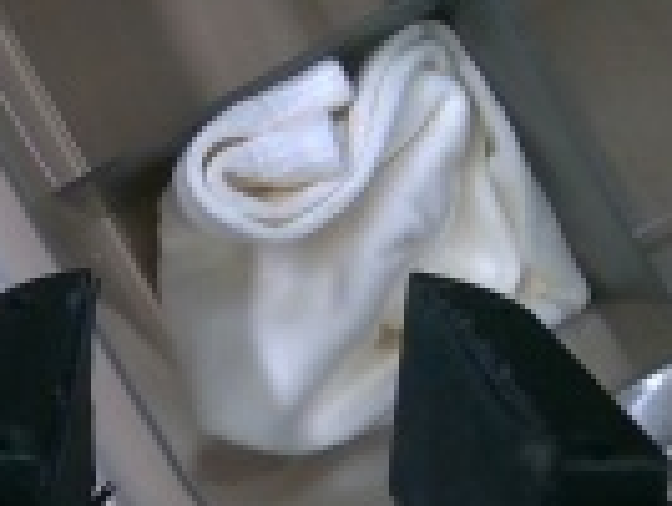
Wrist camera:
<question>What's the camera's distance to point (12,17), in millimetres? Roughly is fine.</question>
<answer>about 213 mm</answer>
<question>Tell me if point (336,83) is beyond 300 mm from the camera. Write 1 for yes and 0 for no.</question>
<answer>0</answer>
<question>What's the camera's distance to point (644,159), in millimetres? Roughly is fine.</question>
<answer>about 227 mm</answer>
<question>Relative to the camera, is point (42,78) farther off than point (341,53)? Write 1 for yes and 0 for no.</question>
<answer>1</answer>
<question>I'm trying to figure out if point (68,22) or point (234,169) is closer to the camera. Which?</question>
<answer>point (234,169)</answer>
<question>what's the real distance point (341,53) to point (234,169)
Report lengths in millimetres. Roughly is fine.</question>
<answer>about 27 mm</answer>
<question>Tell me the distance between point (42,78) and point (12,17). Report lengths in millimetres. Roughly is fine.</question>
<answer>about 14 mm</answer>
